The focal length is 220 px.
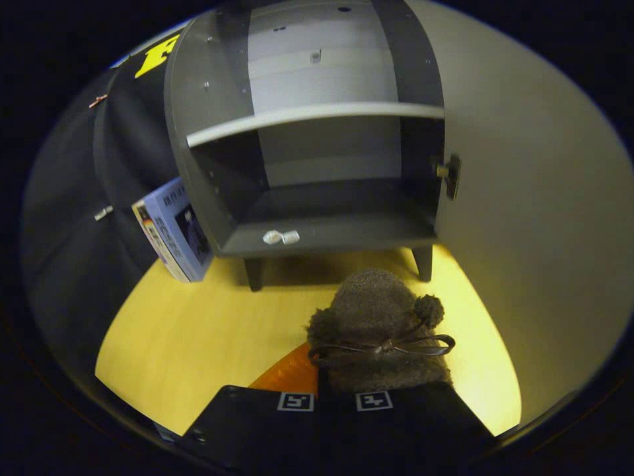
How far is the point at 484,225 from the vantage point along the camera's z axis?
18.3cm

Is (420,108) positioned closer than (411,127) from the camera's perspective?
Yes

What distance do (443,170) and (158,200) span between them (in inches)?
19.36

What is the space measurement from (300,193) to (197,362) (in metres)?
0.462

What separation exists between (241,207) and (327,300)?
0.871 ft

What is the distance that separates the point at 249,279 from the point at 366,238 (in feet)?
0.777

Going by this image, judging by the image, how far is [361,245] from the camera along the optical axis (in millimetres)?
311

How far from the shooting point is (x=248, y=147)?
1.435 ft

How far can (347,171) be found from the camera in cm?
53.4

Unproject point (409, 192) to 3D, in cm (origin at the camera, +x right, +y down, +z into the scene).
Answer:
(19.9, -11.5, 43.1)

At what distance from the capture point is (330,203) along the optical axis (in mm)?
430

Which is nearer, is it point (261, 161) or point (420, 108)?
point (420, 108)

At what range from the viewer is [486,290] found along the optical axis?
184 millimetres

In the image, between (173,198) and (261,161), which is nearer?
(173,198)

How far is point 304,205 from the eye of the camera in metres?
0.438

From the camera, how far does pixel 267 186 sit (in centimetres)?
55.5

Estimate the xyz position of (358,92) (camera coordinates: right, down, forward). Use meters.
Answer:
(0.087, -0.393, 0.389)

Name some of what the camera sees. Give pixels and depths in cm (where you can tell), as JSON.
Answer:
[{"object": "small white catch", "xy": [281, 237], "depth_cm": 34.3}, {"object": "grey shoe cabinet", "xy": [311, 231], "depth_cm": 35.2}, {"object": "fuzzy brown knitted shoe", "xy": [374, 311]}, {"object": "pale blue printed box", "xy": [176, 231], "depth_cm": 39.2}, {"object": "small dark latch plate", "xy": [451, 176], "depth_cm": 22.9}, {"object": "smooth yellow wood-grain tabletop", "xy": [192, 337], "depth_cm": 32.4}]
